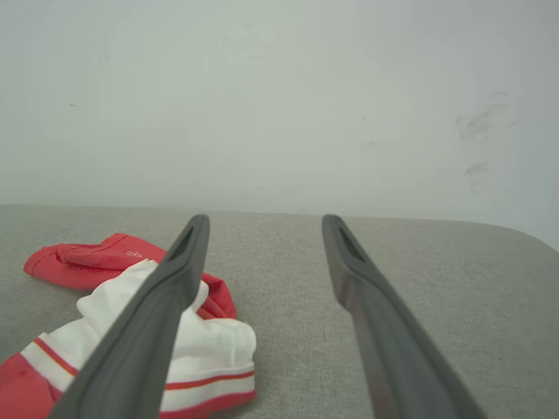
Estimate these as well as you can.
Operator: Work out how far point x=251, y=41 is from point x=485, y=183.
(A) 0.79 metres
(B) 0.54 metres
Robot: (B)
Operator: Distance from camera to point x=27, y=236: does it exceed 0.2 metres?
(A) Yes
(B) No
Robot: (A)
Operator: camera to point x=266, y=90 distance pls
(A) 0.12 metres
(B) 0.20 metres
(C) 0.33 metres
(D) 0.55 metres
Robot: (D)
Operator: Find the distance between point x=251, y=41 and the camera.
(A) 0.72 metres
(B) 0.51 metres
(C) 1.02 metres
(D) 1.43 metres
Robot: (B)
Operator: Checking: how far is point x=485, y=183 from my camera right now?
(A) 0.91 metres
(B) 0.60 metres
Robot: (B)
Operator: Along the viewing direction, how far away is point x=238, y=132?
(A) 0.59 metres
(B) 0.28 metres
Robot: (A)
Operator: Need the closer of point x=345, y=145 and point x=181, y=290 to the camera.
(A) point x=345, y=145
(B) point x=181, y=290
Robot: (B)
Operator: Based on this photo, what's the distance between point x=238, y=132 and point x=345, y=145?
(A) 0.12 metres
(B) 0.22 metres
Robot: (B)
